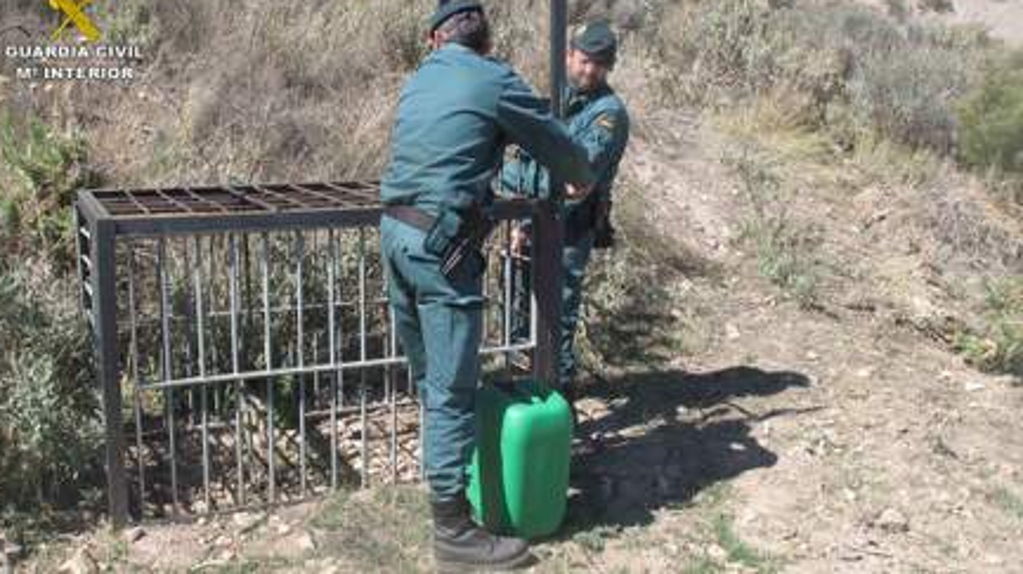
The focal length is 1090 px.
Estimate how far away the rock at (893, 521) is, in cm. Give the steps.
Edge pixels: (873, 522), (908, 522)
True size ~ 14.0 cm
Apparent size = 908 - 873 = 35 px
Depth = focal length * true size / apparent size = 1090 * 14.0 / 35 = 436.0 cm
